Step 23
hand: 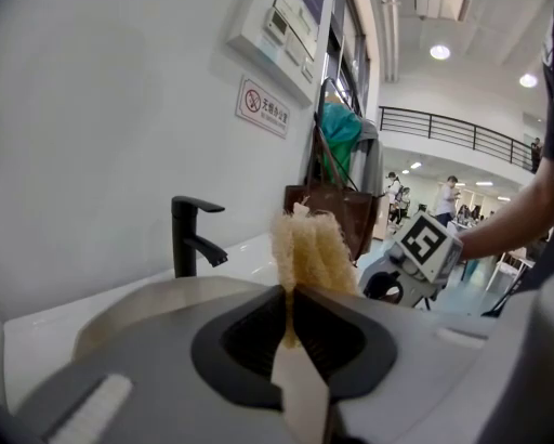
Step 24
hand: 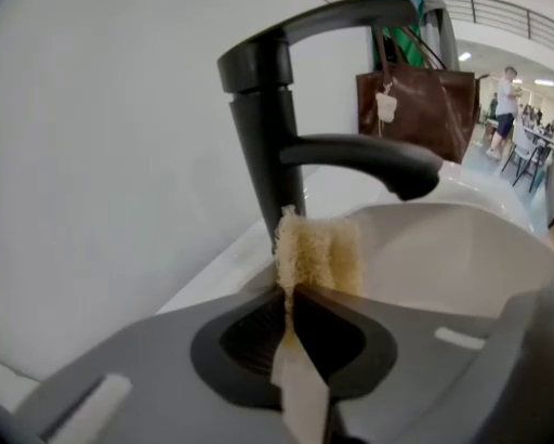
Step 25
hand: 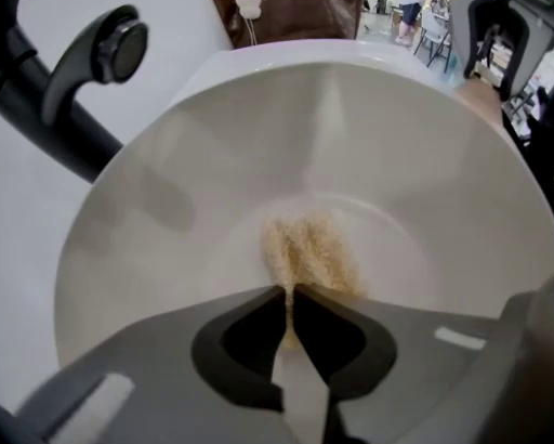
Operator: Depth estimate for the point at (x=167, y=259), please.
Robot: 0.114 metres
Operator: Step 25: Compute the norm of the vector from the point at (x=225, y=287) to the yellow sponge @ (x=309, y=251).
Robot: 0.074 metres
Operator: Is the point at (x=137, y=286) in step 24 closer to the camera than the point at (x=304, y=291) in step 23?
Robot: No
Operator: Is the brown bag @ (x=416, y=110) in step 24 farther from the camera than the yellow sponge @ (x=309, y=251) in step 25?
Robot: Yes
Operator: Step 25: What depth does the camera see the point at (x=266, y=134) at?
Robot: 0.115 metres
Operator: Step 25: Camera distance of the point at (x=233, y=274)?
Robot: 0.129 metres
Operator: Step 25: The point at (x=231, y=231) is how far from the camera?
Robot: 0.132 metres
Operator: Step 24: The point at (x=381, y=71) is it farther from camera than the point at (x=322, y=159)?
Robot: Yes
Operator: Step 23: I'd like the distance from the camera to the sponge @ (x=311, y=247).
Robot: 0.116 metres
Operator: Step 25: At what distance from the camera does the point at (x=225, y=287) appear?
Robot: 0.127 metres
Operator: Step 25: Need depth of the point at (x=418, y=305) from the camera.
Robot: 0.106 metres
